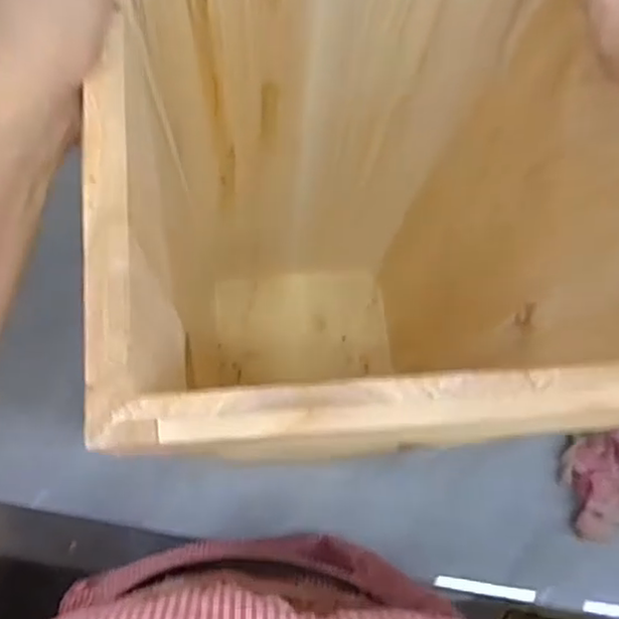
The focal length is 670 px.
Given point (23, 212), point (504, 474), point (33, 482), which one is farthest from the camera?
point (504, 474)

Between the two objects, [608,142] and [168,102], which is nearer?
[608,142]

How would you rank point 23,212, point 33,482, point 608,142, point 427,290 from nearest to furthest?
point 23,212
point 608,142
point 427,290
point 33,482

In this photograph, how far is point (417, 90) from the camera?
1.480 feet

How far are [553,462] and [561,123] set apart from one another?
0.438m

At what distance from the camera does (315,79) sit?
0.427 meters

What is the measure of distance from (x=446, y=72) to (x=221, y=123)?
14.9cm

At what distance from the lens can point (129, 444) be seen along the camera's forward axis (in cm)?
24.5

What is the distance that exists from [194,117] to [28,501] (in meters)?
0.432

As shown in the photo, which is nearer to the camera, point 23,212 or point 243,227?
point 23,212

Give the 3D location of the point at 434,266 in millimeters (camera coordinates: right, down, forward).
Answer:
(99, -35, 561)

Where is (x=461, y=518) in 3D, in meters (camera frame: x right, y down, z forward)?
(0.153, 0.217, 0.711)

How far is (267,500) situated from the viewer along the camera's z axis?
65.8 cm

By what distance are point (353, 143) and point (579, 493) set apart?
1.392ft

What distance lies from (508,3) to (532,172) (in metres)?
0.096

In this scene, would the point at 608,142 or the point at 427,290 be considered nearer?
the point at 608,142

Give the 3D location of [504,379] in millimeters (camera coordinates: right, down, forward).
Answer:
(73, 27, 264)

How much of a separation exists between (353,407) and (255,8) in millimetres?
235

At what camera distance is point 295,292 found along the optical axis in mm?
700

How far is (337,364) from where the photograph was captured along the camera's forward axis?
2.254 feet

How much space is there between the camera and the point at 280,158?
50.3 centimetres

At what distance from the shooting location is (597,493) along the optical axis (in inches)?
26.76

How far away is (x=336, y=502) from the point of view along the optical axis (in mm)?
688
